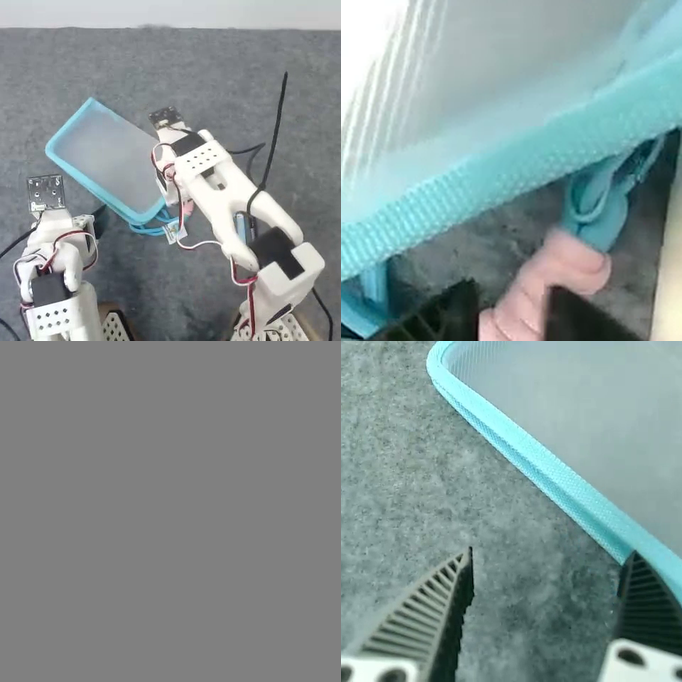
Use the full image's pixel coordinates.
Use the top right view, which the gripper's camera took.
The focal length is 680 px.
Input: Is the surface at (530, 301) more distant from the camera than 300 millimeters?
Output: No.
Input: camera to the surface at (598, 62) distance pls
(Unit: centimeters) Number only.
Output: 12.4
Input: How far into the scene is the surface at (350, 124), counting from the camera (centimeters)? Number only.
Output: 13.2
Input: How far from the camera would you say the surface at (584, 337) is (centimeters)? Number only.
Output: 11.2
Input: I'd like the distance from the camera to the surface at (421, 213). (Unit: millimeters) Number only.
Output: 111
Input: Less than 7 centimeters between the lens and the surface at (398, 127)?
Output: No.
